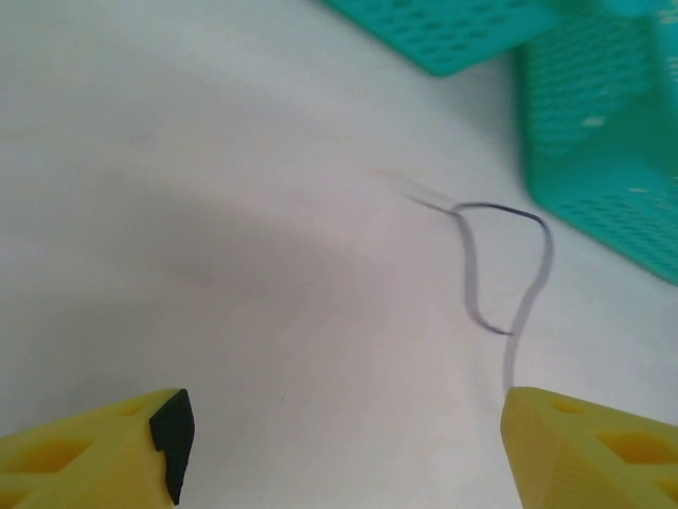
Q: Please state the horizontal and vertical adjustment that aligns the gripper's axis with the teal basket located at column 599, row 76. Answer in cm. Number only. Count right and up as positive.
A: [14.3, 6.1]
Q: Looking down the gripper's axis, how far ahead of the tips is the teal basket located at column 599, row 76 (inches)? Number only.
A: 7.2
